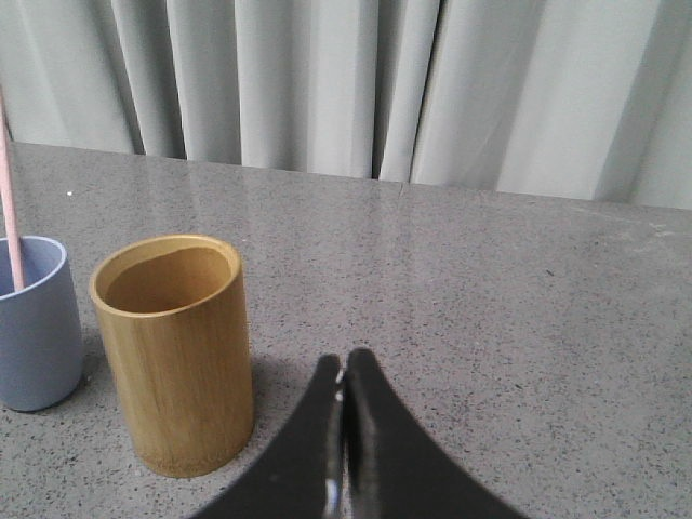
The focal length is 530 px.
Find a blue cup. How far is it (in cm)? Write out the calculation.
Position in the image: (41, 350)
Endpoints: (41, 237), (41, 408)
Apparent size = 408 - 237 = 171 px
Actual size: about 11.7 cm
Depth = focal length * actual size / apparent size = 530 * 11.7 / 171 = 36.3 cm
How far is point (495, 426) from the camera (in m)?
0.371
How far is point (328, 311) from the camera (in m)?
0.475
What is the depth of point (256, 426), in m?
0.365
